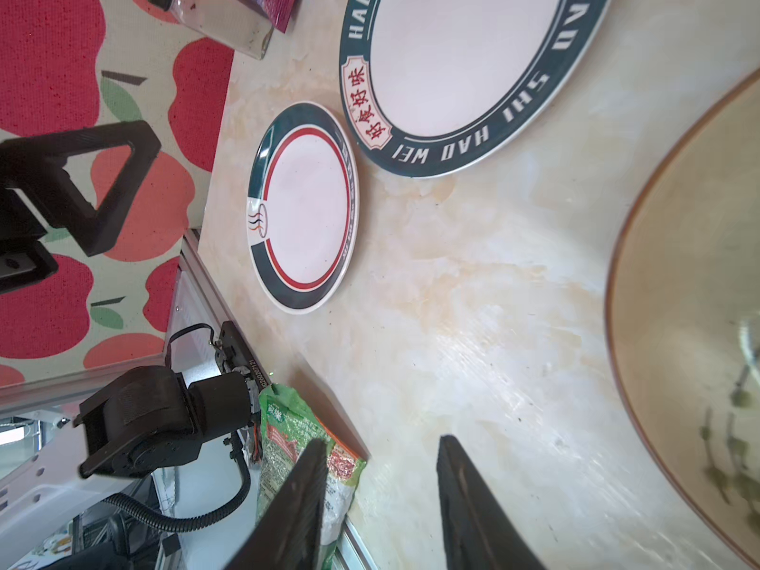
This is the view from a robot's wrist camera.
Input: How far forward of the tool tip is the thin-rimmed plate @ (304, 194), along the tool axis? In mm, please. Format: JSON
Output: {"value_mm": 252}
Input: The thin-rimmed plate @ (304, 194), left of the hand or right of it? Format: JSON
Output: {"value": "left"}
